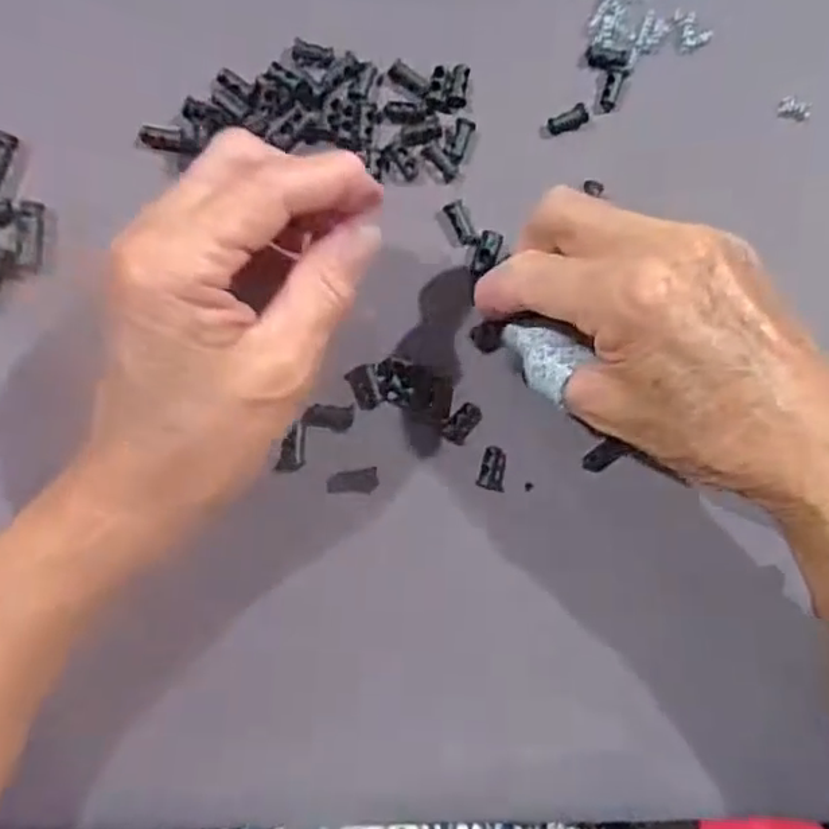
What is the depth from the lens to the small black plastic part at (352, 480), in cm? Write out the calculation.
Edge pixels: (326, 487), (379, 479)
Real size across the line of sight: about 2.1 cm
Apparent size = sqrt((379 - 326)^2 + (487 - 479)^2) = 54 px
Focal length: about 770 px
Depth = focal length * real size / apparent size = 770 * 2.1 / 54 = 29.9 cm
